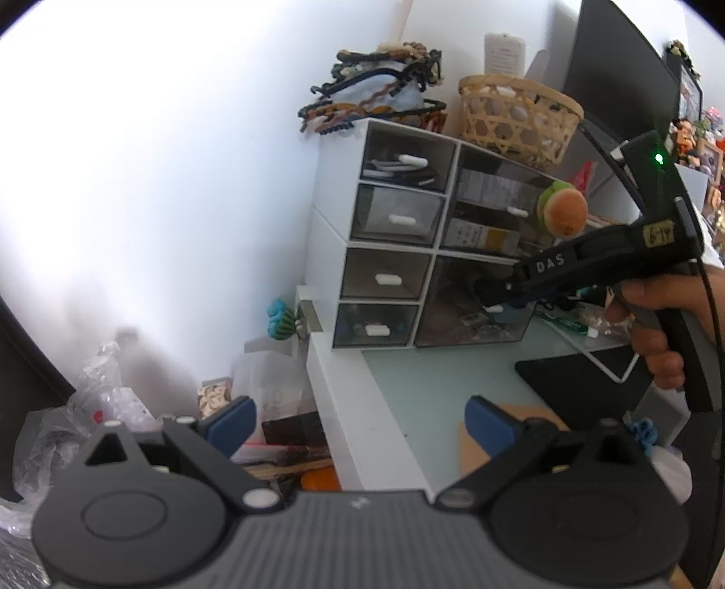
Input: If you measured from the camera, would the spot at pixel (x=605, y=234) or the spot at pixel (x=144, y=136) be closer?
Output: the spot at pixel (x=605, y=234)
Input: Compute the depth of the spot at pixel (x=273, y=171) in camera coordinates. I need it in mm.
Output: approx. 337 mm
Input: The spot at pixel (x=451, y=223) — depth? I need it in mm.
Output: approx. 260 mm
